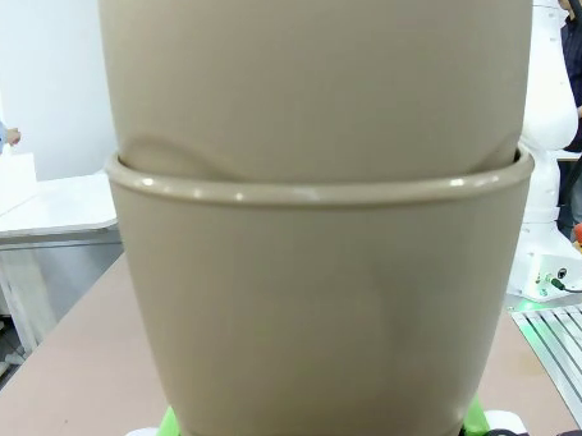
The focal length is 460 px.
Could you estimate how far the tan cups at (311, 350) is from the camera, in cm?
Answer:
6.6 centimetres.
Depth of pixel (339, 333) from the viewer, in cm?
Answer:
6.5 centimetres.
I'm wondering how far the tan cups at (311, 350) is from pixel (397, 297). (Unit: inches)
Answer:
0.6 inches.
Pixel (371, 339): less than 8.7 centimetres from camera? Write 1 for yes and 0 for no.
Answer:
1
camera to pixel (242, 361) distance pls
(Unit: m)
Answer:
0.068 metres.
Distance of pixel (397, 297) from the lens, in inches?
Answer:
2.5 inches.
